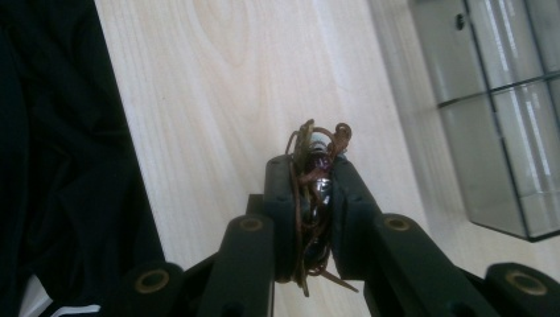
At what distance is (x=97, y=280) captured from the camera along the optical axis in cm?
22.1

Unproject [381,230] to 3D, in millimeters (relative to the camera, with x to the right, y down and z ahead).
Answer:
(23, 16, 65)

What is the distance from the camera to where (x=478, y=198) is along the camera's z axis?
14.1cm

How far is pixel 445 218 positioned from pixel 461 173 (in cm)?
2.6

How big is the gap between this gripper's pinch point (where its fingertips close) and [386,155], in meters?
0.064

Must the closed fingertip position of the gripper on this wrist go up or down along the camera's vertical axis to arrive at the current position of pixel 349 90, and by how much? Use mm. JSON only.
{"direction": "up", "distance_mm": 43}

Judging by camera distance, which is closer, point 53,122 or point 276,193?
point 276,193

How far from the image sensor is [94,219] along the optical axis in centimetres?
22.3

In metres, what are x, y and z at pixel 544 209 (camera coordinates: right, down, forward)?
(0.146, 0.028, 0.157)

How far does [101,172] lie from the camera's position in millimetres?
232

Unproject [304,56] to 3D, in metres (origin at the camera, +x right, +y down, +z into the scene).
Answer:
(0.013, -0.054, 0.152)

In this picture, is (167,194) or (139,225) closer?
(167,194)

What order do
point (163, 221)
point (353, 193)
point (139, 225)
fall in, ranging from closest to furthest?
point (353, 193)
point (163, 221)
point (139, 225)

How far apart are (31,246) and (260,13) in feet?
0.807

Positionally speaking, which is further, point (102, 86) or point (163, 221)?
point (102, 86)

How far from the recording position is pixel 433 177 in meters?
0.154

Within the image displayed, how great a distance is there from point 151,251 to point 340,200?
20.0cm

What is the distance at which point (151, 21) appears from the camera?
0.150m

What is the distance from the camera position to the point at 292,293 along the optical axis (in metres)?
0.150

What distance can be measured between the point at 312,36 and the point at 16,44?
25.7 centimetres

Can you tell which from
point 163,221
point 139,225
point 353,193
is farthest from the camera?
point 139,225

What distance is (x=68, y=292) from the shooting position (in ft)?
0.748

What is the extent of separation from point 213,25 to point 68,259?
214 mm

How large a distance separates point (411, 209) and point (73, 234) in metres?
0.246

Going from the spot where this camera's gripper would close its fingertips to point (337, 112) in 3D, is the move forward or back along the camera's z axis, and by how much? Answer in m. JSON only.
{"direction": "forward", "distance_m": 0.040}

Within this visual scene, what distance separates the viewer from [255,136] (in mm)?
151

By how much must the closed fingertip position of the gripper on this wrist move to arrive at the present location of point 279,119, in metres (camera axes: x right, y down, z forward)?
(-0.009, -0.027, 0.039)
